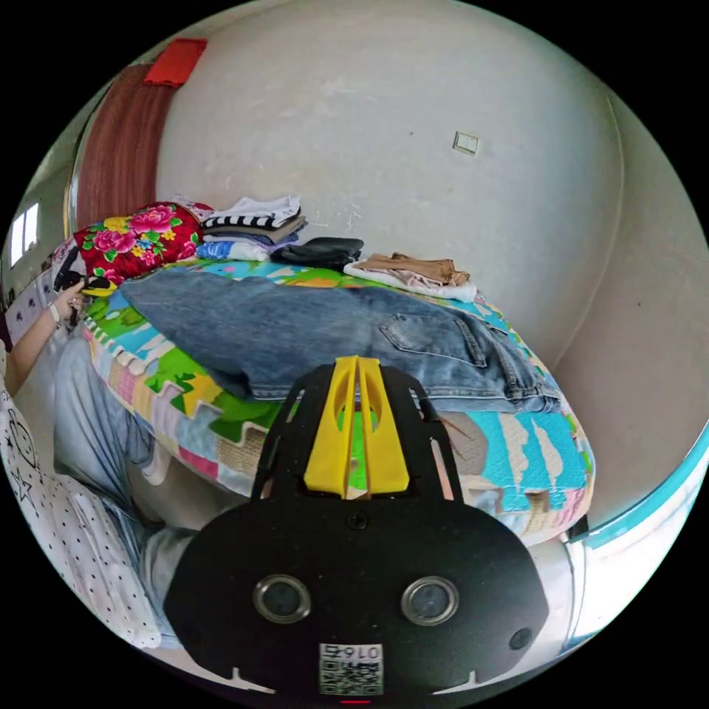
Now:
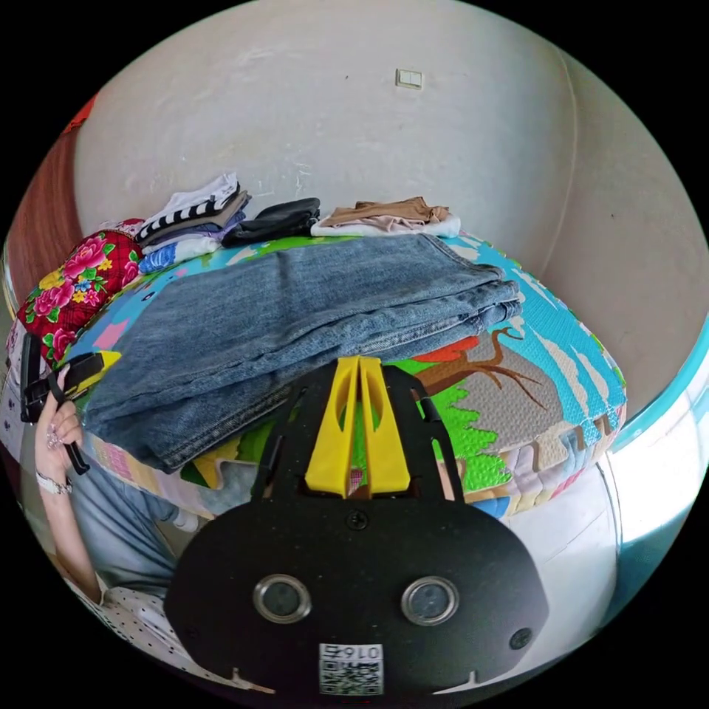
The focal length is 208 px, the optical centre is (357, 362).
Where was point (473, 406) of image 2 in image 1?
hidden
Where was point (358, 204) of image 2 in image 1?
[395, 254]
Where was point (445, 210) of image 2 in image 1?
[465, 277]
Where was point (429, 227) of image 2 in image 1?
[445, 289]
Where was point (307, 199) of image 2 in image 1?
[352, 239]
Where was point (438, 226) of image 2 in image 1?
[454, 290]
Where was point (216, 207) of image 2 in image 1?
[273, 224]
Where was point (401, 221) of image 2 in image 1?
[421, 279]
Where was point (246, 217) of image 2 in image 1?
[297, 240]
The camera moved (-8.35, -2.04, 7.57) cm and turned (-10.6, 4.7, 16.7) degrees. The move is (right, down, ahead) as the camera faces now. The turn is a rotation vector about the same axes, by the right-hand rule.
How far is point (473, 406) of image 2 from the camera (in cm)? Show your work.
Same point in image 1: hidden, so can't triangulate
Estimated depth ≈ 20.3 cm
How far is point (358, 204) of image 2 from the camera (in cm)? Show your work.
Same point in image 1: (395, 254)
Lens distortion: too large to triangulate
Estimated depth ≈ 82.9 cm
